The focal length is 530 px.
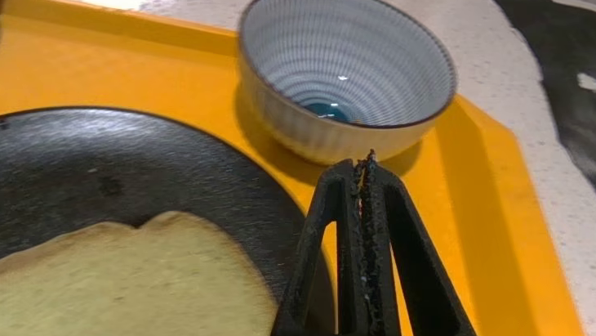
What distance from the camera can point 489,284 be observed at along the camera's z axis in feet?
0.844

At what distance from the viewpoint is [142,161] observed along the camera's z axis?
10.09 inches

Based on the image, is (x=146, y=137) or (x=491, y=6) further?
(x=491, y=6)

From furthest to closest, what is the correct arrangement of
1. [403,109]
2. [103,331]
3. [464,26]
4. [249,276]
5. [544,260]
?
[464,26] > [403,109] > [544,260] > [249,276] > [103,331]

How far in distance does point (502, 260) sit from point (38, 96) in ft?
0.837

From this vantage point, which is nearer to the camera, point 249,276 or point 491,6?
point 249,276

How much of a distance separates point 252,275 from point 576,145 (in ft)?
0.899

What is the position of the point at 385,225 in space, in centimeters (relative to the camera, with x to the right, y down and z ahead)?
(1.6, 1.1, 9.9)

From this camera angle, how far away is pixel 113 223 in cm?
22.1

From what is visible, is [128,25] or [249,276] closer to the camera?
[249,276]

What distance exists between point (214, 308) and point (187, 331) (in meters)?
0.014

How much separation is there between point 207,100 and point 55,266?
14.2cm

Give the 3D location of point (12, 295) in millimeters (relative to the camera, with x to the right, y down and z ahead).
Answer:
(-103, 46, 188)

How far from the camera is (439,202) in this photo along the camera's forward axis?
302 mm

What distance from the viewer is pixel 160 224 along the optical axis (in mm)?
225

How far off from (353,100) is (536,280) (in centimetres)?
14.4

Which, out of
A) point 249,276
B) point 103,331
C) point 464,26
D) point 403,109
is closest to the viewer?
point 103,331

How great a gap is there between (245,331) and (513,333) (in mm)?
126

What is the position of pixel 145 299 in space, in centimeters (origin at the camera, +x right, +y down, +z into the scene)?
(-5.8, 5.0, 19.8)

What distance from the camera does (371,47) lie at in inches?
12.37

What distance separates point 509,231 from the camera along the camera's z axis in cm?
26.2

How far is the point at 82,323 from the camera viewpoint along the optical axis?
0.611 ft

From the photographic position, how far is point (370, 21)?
12.33 inches
